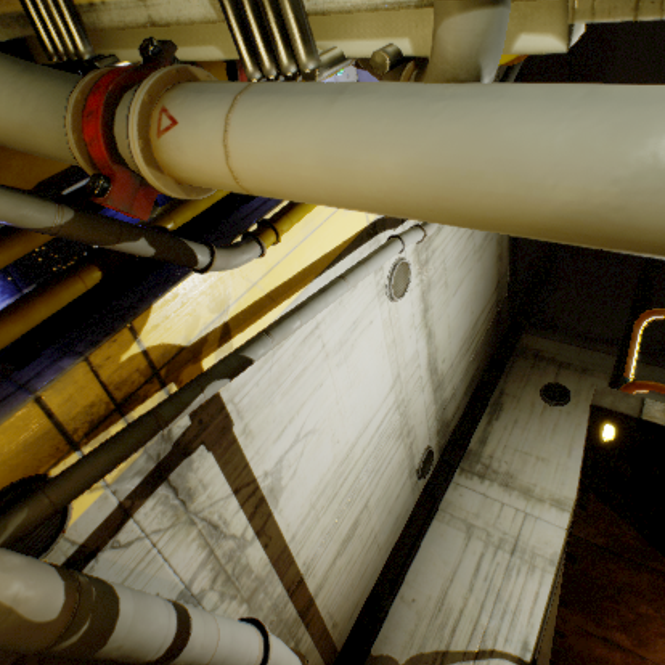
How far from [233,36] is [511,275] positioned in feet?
49.9

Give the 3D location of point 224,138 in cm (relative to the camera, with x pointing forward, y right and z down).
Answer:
(206, -44, -81)

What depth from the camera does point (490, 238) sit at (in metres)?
13.4

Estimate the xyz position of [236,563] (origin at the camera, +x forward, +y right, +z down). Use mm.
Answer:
(7397, -1252, 3028)

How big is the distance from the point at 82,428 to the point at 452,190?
432 centimetres

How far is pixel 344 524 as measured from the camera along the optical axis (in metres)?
10.00

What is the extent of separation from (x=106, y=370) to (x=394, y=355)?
6106mm

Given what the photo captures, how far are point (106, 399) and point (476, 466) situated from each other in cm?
1106

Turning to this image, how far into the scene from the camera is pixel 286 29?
2.05m

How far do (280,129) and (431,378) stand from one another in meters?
10.6

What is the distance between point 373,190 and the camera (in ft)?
5.85

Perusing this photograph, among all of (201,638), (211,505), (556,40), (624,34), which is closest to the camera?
(556,40)

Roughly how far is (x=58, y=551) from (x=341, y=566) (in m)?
6.43

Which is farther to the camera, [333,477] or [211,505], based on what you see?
[333,477]

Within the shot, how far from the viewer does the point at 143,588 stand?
605 cm

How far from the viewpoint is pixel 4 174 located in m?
3.44

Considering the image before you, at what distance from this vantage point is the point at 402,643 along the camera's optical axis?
11370 millimetres

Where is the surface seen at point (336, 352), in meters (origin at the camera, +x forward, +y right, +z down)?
(8.15, 0.09, 0.27)

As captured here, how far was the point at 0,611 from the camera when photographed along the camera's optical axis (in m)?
3.30

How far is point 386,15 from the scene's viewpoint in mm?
1987

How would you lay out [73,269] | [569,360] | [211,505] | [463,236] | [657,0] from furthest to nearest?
[569,360]
[463,236]
[211,505]
[73,269]
[657,0]

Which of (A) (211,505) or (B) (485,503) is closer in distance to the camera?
(A) (211,505)

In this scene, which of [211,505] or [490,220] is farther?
[211,505]
